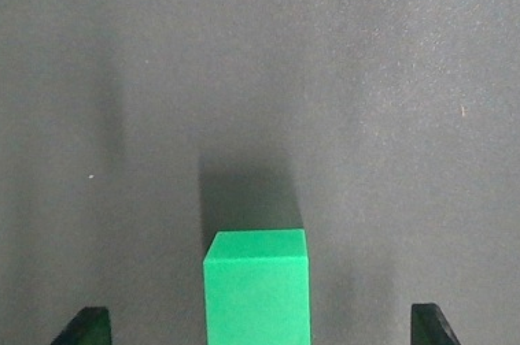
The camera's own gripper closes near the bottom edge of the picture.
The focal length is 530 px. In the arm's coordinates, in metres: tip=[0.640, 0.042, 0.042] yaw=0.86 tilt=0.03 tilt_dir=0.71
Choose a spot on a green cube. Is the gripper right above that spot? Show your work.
Green cube: pixel (258, 293)
Where the gripper would land: (264, 327)
Gap right in the image ≈ -0.002 m
Gap up in the image ≈ 0.011 m
Image right, in the arm's axes = (cos(yaw), sin(yaw)) = (cos(0.86), sin(0.86)) = (0.652, 0.758)
Image up, in the arm's axes = (-sin(yaw), cos(yaw)) = (-0.758, 0.652)
Move = gap right × image right + gap up × image up = -0.002 × (0.652, 0.758) + 0.011 × (-0.758, 0.652) = (-0.010, 0.006) m
Goal = tip + move = (0.640, 0.042) + (-0.010, 0.006) = (0.630, 0.048) m
Length of the move = √((-0.010)² + 0.006²) = 0.012 m
Lined up (within 0.02 m)? 0.012 < 0.02, so yes
